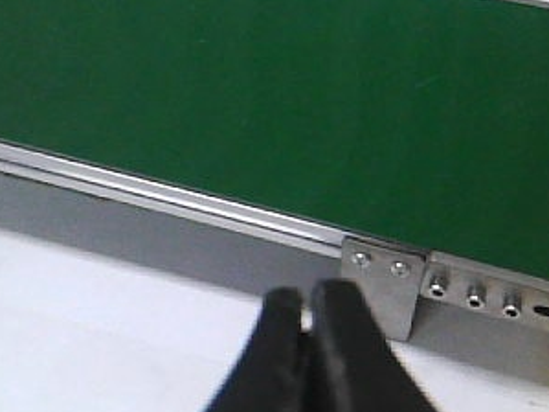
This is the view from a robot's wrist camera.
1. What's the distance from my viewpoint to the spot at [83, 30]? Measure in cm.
41.1
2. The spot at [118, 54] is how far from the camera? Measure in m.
0.403
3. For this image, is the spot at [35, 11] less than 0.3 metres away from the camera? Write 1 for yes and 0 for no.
0
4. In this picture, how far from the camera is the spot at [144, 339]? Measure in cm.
40.4
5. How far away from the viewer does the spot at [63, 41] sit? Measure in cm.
40.7
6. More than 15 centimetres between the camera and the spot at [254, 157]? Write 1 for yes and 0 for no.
1
